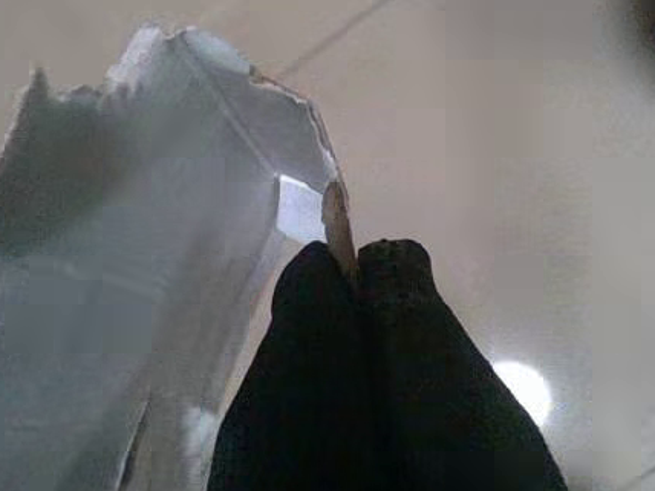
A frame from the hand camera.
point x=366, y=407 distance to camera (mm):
67
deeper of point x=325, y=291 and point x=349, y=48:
point x=349, y=48
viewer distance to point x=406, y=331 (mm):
73
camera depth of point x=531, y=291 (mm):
607
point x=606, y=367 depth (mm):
585
